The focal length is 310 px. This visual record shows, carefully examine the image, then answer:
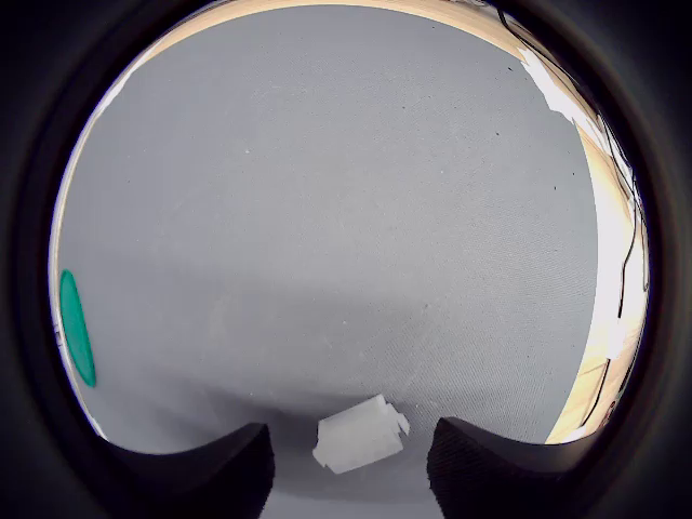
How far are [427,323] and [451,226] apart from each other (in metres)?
0.03

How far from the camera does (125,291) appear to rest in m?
0.09

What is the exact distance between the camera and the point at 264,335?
92 mm

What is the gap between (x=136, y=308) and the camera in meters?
0.09

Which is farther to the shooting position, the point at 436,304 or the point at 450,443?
the point at 436,304

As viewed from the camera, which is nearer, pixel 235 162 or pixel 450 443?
pixel 450 443

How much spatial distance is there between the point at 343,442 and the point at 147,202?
112mm

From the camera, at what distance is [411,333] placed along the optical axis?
3.70 inches

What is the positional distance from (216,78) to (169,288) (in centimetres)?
9.3

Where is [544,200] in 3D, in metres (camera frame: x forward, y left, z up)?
(0.096, -0.081, 0.028)

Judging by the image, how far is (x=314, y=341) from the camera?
0.09 meters

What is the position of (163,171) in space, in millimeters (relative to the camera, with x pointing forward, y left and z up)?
(91, 74, 39)

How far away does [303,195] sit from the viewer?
9.3 centimetres

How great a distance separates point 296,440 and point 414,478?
0.06 m

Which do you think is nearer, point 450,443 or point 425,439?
point 450,443

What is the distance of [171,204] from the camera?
91 millimetres

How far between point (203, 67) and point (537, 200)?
0.17 m

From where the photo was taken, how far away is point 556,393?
9.7 cm

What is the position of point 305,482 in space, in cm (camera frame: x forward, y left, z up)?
(9.3, 1.9, -9.2)

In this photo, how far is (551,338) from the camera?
9.6 centimetres

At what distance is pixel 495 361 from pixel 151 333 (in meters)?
0.13
